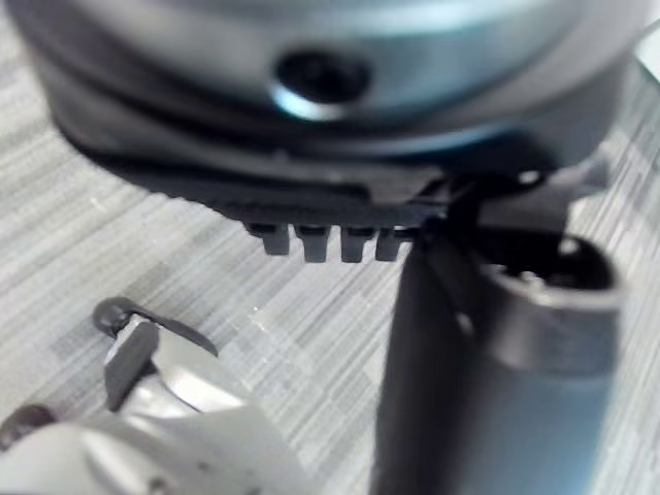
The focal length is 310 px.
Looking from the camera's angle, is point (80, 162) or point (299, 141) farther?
point (80, 162)

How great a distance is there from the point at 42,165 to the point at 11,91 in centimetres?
15.6

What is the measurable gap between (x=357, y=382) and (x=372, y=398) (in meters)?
0.047

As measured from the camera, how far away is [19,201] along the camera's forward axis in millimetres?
505

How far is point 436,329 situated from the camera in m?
0.051

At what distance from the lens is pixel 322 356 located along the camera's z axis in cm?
59.4

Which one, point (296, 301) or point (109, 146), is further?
point (296, 301)

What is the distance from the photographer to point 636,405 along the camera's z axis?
765 millimetres

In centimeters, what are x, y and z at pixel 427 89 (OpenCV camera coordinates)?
(1.1, -2.4, 4.1)

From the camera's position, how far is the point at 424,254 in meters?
0.055

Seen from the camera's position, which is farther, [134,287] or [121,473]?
[134,287]

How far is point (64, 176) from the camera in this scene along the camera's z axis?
52.7 centimetres

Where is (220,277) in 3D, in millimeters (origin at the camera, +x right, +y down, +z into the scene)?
(-227, 25, 565)

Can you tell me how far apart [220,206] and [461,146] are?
4.4cm

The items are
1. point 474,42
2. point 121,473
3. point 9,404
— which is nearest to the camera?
point 474,42

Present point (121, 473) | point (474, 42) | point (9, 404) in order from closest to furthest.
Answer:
point (474, 42)
point (121, 473)
point (9, 404)

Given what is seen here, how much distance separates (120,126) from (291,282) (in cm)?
56.5

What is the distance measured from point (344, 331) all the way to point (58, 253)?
20.16 inches

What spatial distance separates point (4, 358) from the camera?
471mm

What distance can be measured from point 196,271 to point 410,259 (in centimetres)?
57.0

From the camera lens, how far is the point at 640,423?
2.508 ft

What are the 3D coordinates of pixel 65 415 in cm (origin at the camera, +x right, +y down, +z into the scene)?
(-44.1, 23.8, 48.3)

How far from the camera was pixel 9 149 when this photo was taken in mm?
513
